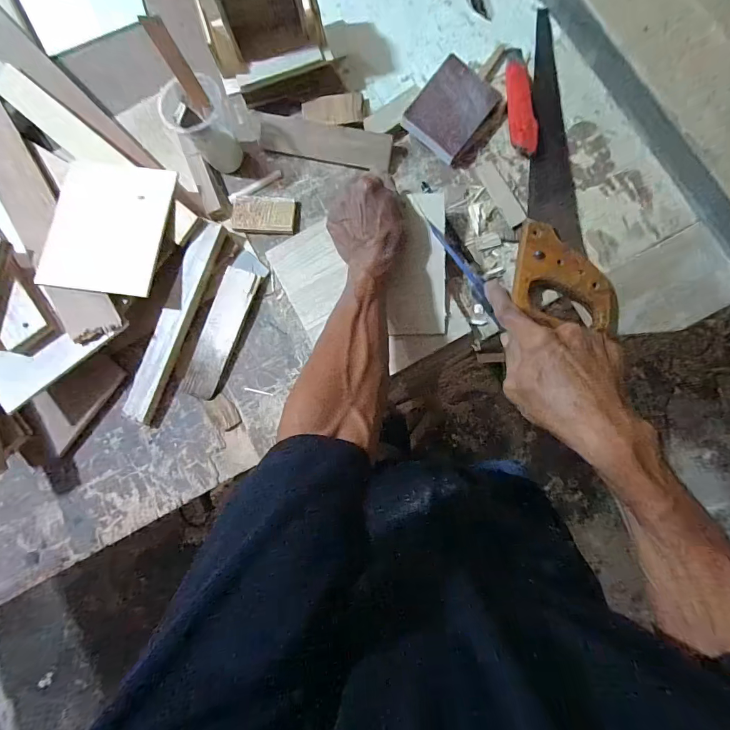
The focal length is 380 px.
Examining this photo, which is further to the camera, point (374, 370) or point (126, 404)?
point (126, 404)

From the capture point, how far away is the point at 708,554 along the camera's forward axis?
24.4cm

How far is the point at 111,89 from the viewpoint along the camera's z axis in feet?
1.81

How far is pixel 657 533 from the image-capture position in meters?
0.25

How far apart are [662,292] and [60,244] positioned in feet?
2.39

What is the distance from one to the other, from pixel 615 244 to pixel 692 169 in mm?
107

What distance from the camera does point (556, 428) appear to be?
0.918 ft

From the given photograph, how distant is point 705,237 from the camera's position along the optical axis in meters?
0.44

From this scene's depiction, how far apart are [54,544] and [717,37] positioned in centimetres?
103.2

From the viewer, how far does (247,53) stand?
0.47 meters

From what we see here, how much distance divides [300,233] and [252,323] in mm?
129

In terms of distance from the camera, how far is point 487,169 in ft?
1.59

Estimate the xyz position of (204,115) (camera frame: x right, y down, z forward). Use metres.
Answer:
(-0.185, -0.288, 0.440)

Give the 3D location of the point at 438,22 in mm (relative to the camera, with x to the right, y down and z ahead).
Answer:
(100, -468, 521)

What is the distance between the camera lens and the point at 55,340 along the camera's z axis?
0.45 meters

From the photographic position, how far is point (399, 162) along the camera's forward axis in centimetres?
49.4

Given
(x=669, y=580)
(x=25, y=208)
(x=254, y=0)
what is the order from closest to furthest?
(x=669, y=580)
(x=254, y=0)
(x=25, y=208)

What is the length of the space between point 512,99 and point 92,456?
0.70m

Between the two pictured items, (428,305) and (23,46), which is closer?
(428,305)

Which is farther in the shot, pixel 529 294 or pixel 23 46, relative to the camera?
pixel 23 46

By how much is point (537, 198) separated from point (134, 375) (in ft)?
1.79

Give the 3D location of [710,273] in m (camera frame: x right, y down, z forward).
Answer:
(0.404, -0.107, 0.446)

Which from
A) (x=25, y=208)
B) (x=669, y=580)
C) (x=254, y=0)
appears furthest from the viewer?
(x=25, y=208)
